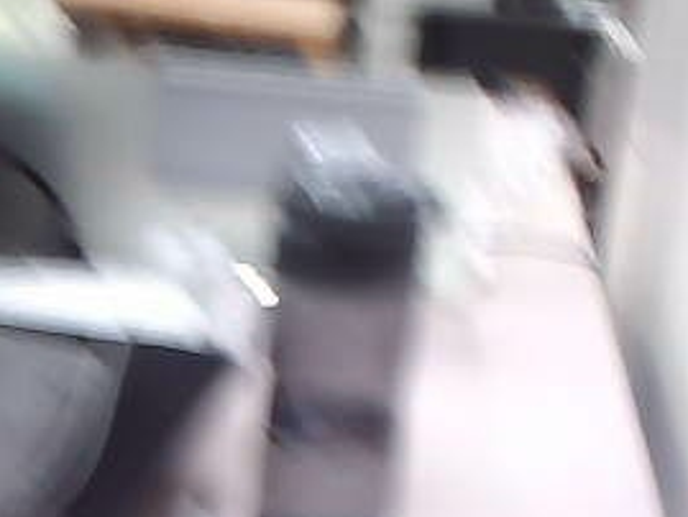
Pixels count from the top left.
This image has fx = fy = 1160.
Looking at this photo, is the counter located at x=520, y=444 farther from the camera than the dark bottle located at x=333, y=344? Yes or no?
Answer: Yes.
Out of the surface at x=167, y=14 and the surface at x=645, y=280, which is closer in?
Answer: The surface at x=645, y=280.
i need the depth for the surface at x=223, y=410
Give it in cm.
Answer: ~67.8 cm.
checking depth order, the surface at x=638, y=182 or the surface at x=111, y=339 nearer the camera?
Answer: The surface at x=111, y=339.
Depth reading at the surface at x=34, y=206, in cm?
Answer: ~80.8 cm.
